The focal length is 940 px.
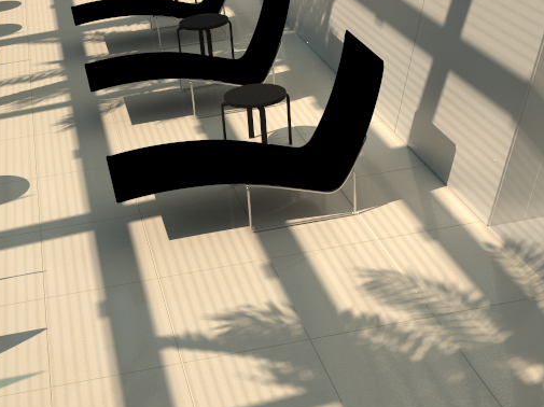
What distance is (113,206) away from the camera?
26.0 ft

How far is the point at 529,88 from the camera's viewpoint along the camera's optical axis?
6740 mm

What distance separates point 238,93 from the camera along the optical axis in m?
8.66

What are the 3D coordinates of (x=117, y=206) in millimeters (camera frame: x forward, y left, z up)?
(7935, 1290, -24)

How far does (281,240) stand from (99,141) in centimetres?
293

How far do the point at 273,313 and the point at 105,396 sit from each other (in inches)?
51.6

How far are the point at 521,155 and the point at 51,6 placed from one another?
942 cm

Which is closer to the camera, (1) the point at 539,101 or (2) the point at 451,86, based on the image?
(1) the point at 539,101

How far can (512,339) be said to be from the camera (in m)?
5.74

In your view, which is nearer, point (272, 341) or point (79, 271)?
point (272, 341)

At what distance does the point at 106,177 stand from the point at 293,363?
3492 millimetres

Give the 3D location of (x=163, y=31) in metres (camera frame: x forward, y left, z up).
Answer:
(12.71, 1.42, 2.18)

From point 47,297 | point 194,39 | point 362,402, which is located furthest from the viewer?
point 194,39

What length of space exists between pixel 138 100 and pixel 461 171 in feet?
13.4

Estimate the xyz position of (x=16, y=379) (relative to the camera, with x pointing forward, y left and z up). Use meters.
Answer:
(5.70, 1.59, -1.08)

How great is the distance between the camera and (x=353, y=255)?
6851 mm

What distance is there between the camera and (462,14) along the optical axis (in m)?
7.77

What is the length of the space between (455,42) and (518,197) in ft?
4.88

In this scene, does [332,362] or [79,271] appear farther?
[79,271]

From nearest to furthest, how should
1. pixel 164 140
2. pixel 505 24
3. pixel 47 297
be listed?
pixel 47 297, pixel 505 24, pixel 164 140

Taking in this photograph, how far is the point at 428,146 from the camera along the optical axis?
8.19m

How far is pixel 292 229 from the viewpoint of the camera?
730cm

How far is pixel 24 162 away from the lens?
29.5ft
